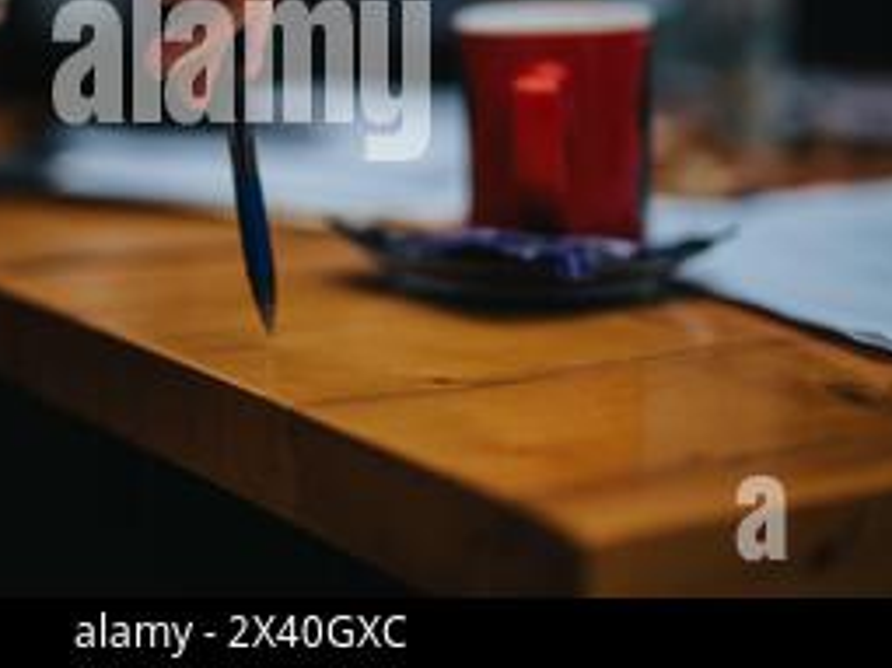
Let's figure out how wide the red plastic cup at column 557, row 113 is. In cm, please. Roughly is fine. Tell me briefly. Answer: 9 cm or so.
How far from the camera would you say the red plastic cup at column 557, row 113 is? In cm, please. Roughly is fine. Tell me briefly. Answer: Depth: 97 cm.
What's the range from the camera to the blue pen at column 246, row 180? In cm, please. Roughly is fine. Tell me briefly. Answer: Maybe 89 cm.
